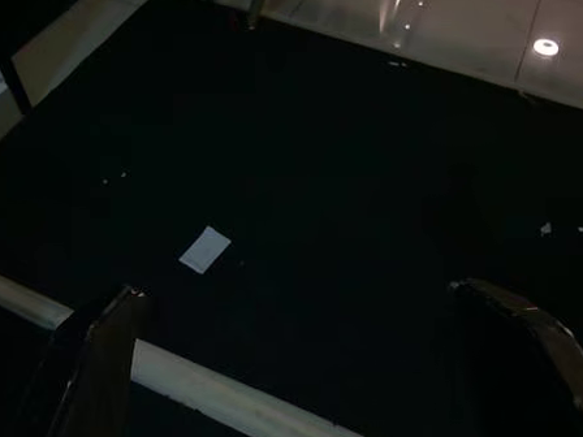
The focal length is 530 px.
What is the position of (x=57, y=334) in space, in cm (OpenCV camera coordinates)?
(-3.7, 1.8, 8.1)

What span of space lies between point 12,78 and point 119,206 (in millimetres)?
360

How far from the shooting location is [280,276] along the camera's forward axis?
3.145 ft

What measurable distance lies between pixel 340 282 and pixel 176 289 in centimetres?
29.2

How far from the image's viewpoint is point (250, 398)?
0.837 m

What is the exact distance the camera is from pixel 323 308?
930 millimetres

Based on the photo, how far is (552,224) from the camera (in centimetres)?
106.6

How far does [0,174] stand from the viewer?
104.2 cm

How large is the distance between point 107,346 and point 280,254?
900mm

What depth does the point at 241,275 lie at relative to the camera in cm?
95.5

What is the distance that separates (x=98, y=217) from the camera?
1003 millimetres

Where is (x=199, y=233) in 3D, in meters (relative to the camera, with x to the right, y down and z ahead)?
(-0.173, 0.029, 1.000)

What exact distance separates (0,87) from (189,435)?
0.787 metres

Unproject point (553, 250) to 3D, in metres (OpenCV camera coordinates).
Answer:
(0.493, 0.061, 1.031)

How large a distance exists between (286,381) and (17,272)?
0.518 m

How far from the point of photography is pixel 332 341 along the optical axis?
898mm

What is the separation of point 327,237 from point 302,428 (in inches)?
13.87

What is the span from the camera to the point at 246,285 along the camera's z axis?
3.098 feet
